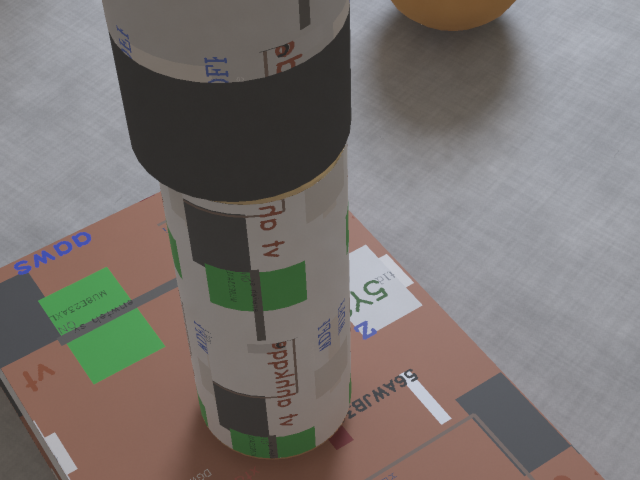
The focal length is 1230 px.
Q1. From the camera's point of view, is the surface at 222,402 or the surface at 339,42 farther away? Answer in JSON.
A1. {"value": "surface at 222,402"}

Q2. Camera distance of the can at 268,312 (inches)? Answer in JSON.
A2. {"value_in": 13.9}

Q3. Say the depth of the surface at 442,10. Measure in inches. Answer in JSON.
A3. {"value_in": 22.9}

